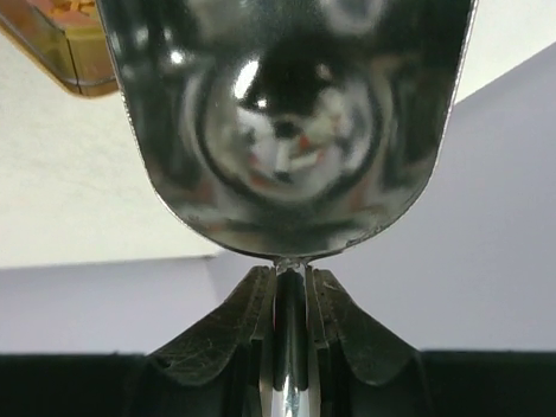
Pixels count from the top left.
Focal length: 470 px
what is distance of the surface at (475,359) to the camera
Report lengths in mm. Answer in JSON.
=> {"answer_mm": 32}
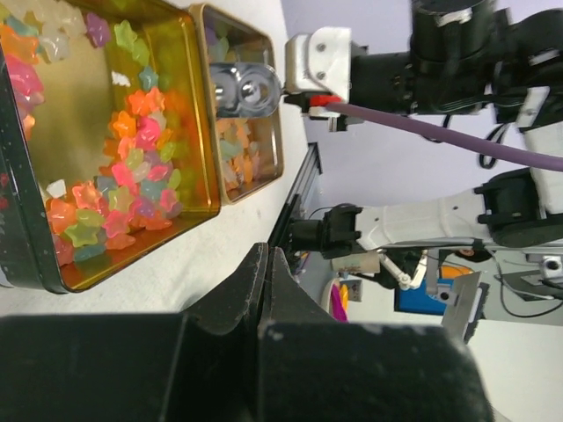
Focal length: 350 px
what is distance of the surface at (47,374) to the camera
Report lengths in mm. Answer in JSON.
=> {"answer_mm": 30}
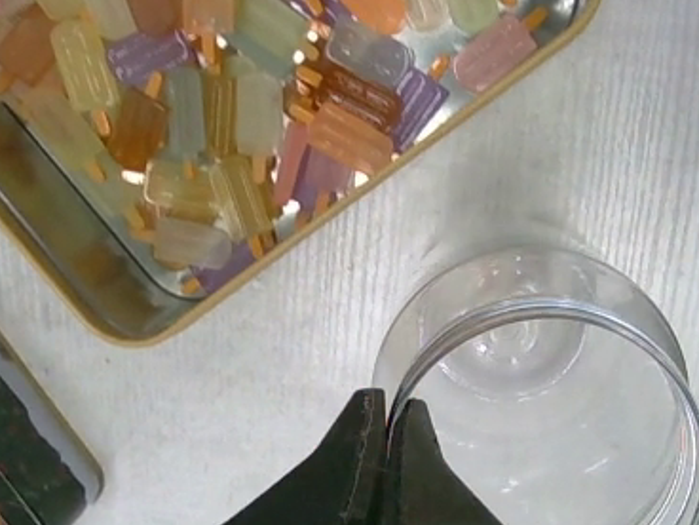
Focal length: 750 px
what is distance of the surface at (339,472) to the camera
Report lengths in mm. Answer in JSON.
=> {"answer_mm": 100}
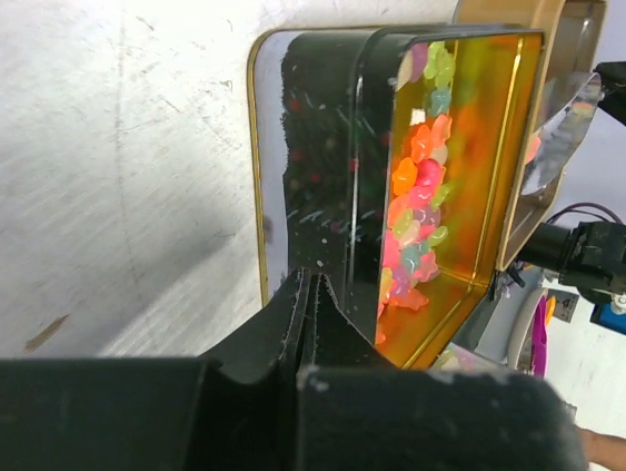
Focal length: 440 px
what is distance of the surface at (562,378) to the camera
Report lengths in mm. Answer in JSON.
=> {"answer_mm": 2363}
